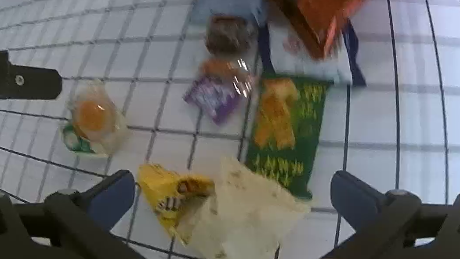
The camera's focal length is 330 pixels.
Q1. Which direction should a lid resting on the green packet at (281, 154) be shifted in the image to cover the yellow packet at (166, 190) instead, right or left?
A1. left

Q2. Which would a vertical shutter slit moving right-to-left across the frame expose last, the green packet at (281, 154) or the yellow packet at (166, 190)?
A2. the yellow packet

